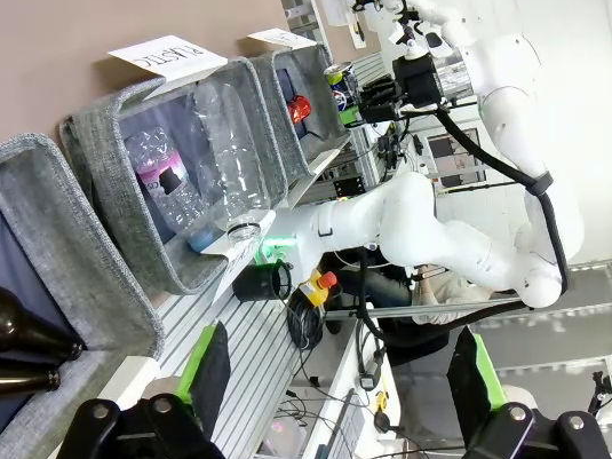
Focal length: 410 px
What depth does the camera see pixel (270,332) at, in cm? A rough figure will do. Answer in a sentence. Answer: Pixel (270,332) is at a depth of 96cm.
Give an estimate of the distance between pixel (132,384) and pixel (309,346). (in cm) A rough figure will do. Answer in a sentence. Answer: The segment joining pixel (132,384) and pixel (309,346) has a length of 83cm.
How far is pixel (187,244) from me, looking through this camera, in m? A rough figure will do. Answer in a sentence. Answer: From where the picture was taken, pixel (187,244) is about 0.54m away.
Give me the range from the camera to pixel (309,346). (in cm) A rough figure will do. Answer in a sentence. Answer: Pixel (309,346) sits 110cm from the camera.
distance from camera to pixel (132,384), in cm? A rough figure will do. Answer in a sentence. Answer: The range from the camera to pixel (132,384) is 31cm.
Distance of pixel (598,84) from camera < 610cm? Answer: yes
